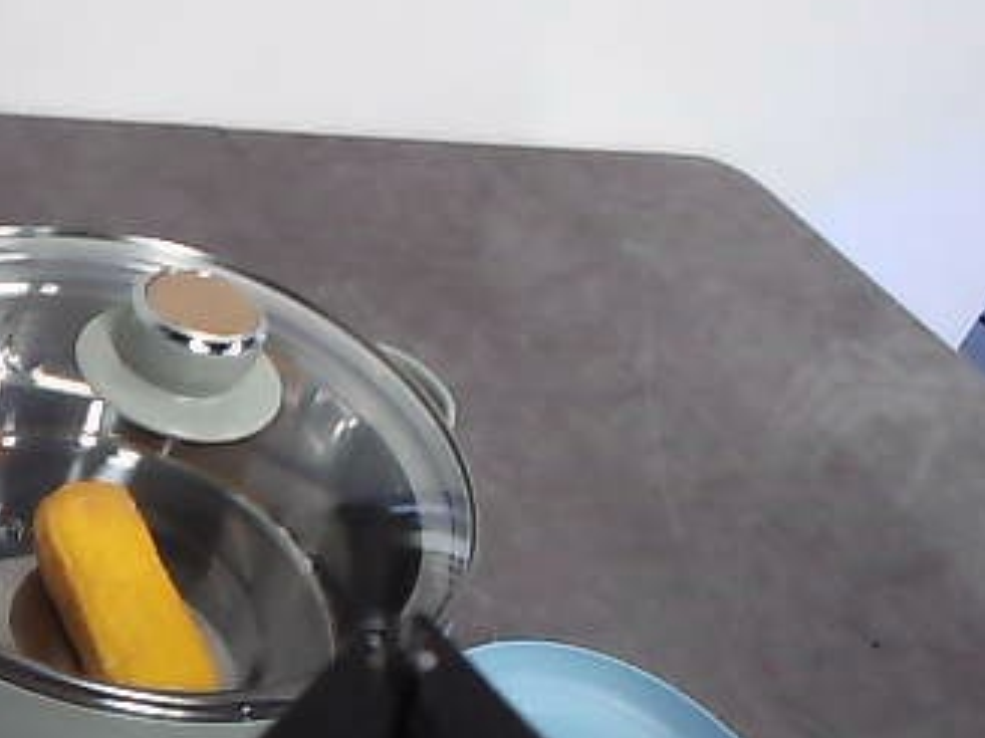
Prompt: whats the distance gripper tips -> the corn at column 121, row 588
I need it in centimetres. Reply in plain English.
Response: Measured at the fingertips, my distance to the corn at column 121, row 588 is 37 cm.

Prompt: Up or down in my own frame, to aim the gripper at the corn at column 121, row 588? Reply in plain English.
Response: In the gripper's frame, pointing straight at the corn at column 121, row 588 requires the gripper to move down.

